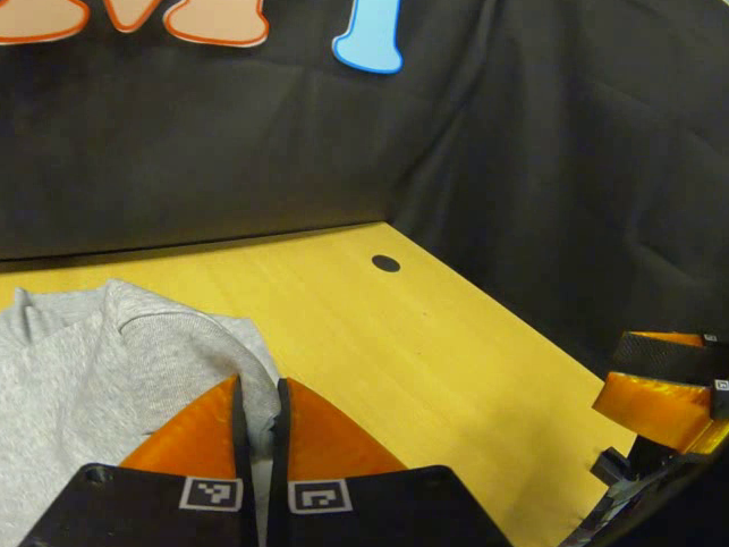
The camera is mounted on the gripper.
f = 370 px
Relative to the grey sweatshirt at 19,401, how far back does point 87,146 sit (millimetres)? Roughly 107 millimeters.
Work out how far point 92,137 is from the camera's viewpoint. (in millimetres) Roughly 269 millimeters.
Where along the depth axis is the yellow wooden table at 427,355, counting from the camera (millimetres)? Roughly 445 millimeters.
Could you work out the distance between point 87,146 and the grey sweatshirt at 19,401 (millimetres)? Roughly 296 millimeters.
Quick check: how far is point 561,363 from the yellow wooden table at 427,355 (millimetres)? Roughly 248 millimeters.
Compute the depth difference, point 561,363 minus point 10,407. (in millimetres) Roughly 341 millimeters.
